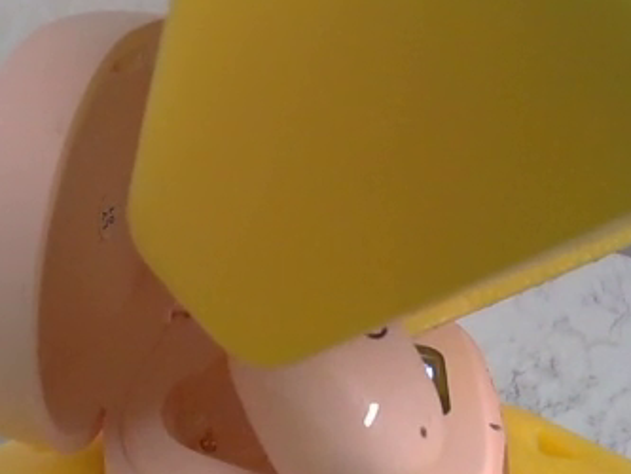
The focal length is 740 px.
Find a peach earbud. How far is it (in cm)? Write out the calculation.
Position in the image: (347, 418)
Opposite edges: (261, 444), (441, 405)
Apparent size = √((441 − 261)² + (444 − 405)²) = 184 px
Physical size ≈ 1.5 cm
Distance = focal length × physical size ÷ apparent size = 740 × 1.5 ÷ 184 = 6.0 cm
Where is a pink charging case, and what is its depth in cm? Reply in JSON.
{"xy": [65, 342], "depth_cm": 6.8}
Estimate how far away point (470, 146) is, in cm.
3.5
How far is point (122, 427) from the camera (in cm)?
6.7
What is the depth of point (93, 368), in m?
0.072
